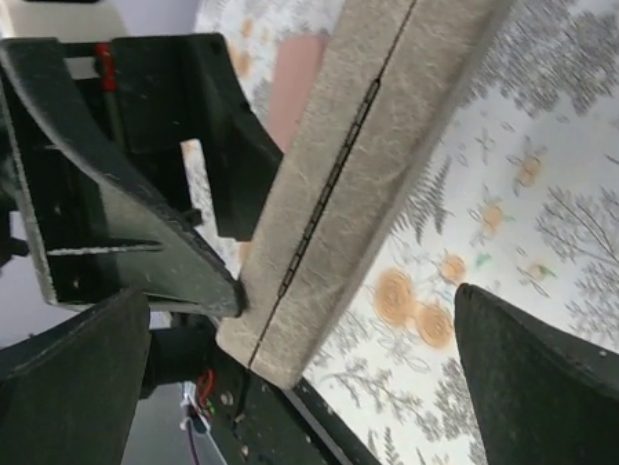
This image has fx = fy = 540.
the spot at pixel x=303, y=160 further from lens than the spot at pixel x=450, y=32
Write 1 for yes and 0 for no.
1

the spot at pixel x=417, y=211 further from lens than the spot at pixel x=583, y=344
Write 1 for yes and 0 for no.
1

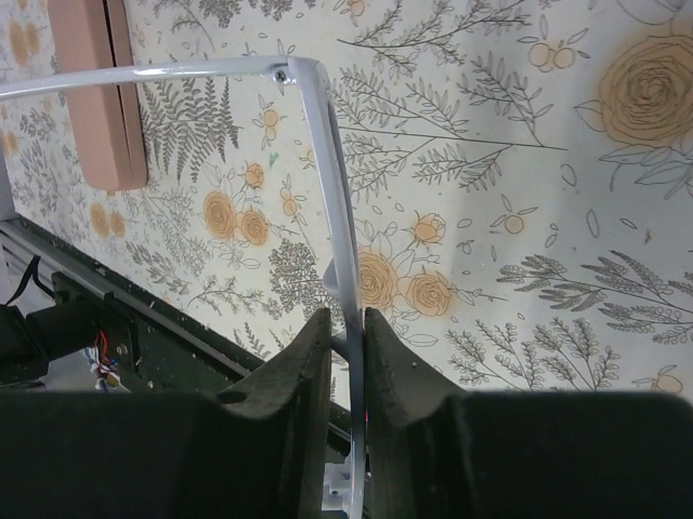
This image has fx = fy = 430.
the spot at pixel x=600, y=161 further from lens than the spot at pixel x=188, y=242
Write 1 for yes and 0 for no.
0

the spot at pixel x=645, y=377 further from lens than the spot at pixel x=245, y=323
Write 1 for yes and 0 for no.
0

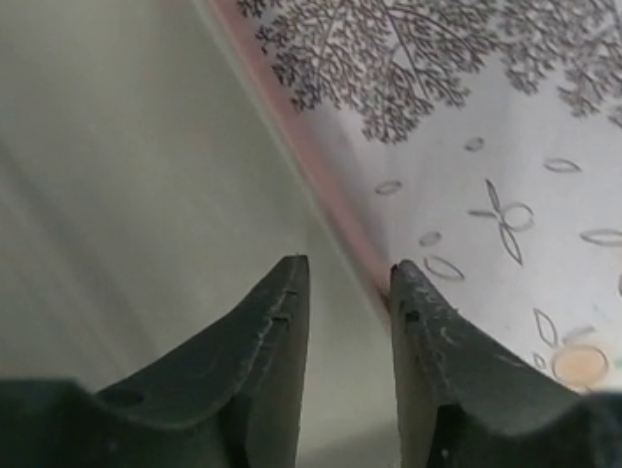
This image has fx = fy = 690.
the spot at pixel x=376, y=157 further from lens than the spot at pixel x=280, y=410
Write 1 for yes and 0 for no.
1

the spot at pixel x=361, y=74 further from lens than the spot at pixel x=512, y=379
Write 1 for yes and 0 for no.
1

